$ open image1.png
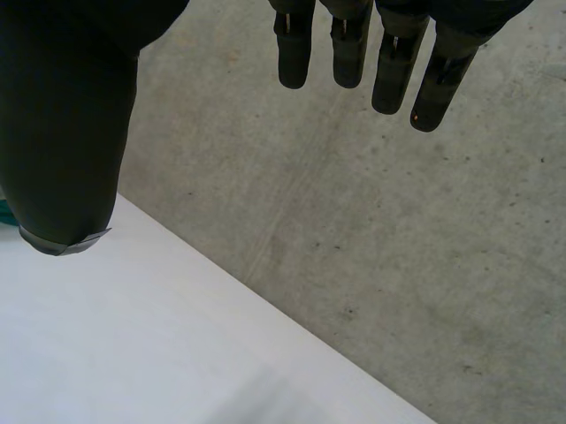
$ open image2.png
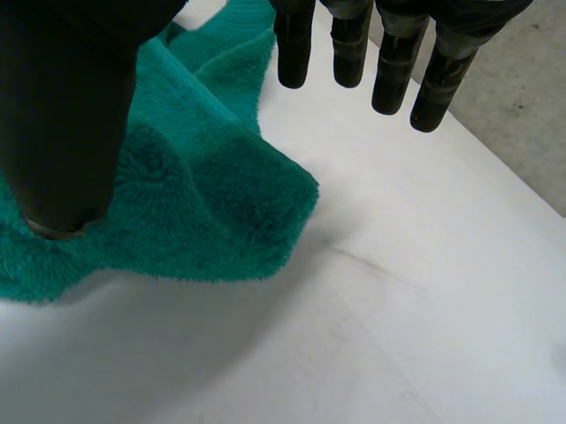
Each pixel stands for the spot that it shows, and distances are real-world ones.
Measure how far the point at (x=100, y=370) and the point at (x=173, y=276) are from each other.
4.9 centimetres
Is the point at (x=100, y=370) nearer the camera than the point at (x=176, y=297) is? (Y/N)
Y
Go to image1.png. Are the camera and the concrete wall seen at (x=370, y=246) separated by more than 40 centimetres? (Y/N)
Y
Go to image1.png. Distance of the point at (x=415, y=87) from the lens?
59.1 centimetres
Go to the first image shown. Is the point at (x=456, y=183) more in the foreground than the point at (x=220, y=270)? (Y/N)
Y
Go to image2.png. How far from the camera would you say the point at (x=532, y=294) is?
32.5 centimetres
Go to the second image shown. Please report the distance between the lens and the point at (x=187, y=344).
14.8 centimetres
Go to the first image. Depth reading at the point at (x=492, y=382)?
54.2 centimetres
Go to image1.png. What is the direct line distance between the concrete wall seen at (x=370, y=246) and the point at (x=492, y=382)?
27.9 centimetres
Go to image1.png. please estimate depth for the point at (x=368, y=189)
62.3 centimetres
